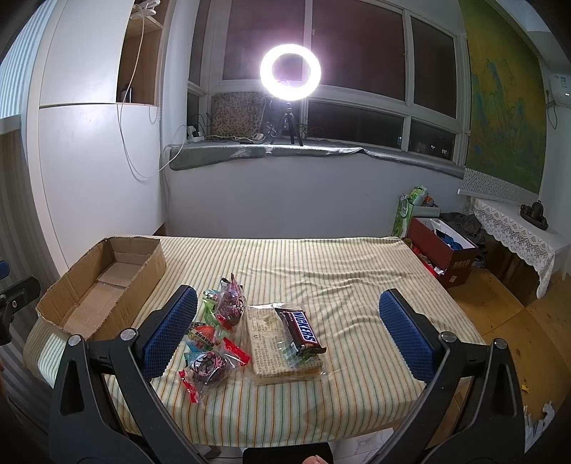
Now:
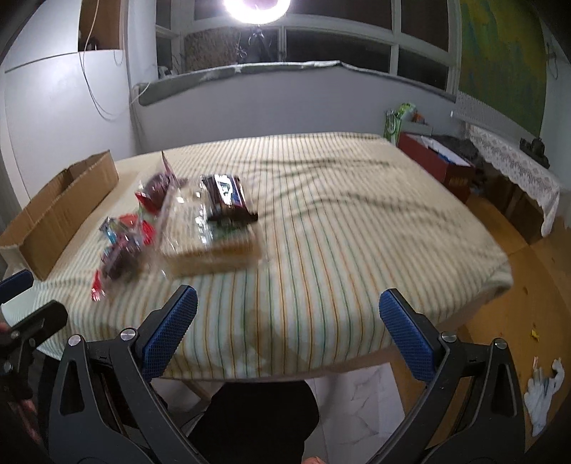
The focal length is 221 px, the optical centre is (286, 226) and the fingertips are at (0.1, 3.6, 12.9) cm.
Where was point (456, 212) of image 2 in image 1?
[454, 319]
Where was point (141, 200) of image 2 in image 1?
[222, 320]
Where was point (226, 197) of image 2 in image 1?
[305, 335]
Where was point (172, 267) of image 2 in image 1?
[261, 380]
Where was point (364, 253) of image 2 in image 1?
[387, 363]
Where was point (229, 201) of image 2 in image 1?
[308, 339]
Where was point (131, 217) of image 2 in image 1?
[206, 328]
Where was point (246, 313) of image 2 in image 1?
[316, 407]
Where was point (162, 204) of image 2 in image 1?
[237, 323]
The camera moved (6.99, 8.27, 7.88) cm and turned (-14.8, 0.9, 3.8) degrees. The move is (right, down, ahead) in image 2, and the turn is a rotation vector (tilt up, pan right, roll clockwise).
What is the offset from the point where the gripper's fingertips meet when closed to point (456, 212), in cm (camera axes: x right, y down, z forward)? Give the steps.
Same point in image 1: (454, 319)
Lens distortion: too large to triangulate
Depth by eye ≈ 21.9 cm
Right of the camera ≈ 21.7 cm
Down from the camera ≈ -1.7 cm
From the fingertips = (right, down, depth) − fingertips = (21.7, -1.7, 21.9) − (0.1, 3.6, 12.9) = (21.6, -5.3, 9.0) cm
If I closed now, would that point be between the fingertips? no
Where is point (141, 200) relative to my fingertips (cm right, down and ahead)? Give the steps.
Same point in image 1: (222, 320)
Lens distortion: too large to triangulate
Depth by eye ≈ 18.9 cm
Right of the camera ≈ -14.8 cm
Down from the camera ≈ -2.7 cm
From the fingertips = (right, down, depth) − fingertips = (-14.8, -2.7, 18.9) − (0.1, 3.6, 12.9) = (-14.9, -6.3, 6.0) cm
If I closed now, would that point be between the fingertips? no
